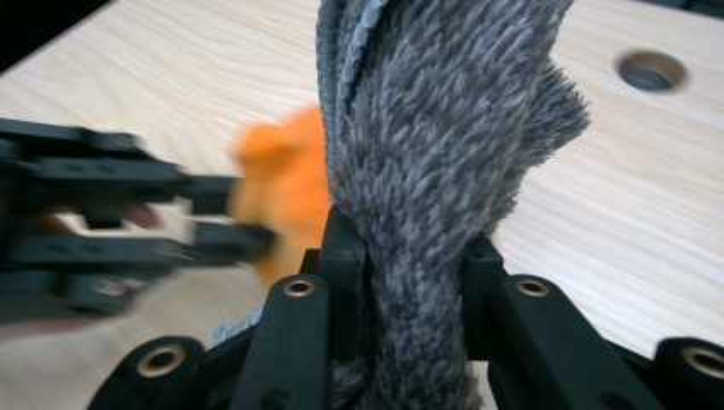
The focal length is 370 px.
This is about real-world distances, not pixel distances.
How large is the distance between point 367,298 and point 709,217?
259mm

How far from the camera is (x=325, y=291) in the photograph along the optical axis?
0.229ft

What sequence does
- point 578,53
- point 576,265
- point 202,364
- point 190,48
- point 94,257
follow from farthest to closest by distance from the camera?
point 190,48 > point 578,53 > point 576,265 > point 94,257 > point 202,364

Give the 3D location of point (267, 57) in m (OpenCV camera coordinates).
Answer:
(-0.091, -0.143, 0.358)

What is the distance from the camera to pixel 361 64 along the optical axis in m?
0.075

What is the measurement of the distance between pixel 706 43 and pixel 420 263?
0.379 meters

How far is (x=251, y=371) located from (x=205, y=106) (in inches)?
12.94

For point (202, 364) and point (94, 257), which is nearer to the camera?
point (202, 364)

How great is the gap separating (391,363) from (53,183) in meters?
0.146

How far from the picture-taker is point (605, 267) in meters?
0.221

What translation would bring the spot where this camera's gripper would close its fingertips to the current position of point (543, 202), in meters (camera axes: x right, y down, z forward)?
(0.113, -0.008, 0.135)

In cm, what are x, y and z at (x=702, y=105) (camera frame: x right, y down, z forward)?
(25.1, -7.3, 27.1)

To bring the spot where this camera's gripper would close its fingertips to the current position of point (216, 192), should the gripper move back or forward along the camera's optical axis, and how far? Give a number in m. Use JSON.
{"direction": "forward", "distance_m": 0.059}

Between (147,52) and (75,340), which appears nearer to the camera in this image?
(75,340)

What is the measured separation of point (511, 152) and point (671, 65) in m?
0.326

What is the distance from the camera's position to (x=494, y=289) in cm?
7.5

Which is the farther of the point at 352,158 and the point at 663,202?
the point at 663,202

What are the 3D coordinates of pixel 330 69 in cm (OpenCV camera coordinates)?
(-0.7, -3.0, 8.2)

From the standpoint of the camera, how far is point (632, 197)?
0.241m

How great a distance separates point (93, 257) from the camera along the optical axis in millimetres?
132

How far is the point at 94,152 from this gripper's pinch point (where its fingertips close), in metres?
0.135

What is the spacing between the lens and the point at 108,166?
0.500ft

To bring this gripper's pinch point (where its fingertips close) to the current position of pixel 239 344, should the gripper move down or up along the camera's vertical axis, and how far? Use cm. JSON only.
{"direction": "down", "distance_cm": 1.9}

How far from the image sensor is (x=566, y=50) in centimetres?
31.6

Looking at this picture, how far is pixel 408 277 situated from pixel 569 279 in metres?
0.187

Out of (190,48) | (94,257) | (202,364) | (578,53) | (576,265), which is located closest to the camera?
(202,364)

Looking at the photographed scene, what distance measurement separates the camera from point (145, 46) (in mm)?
393
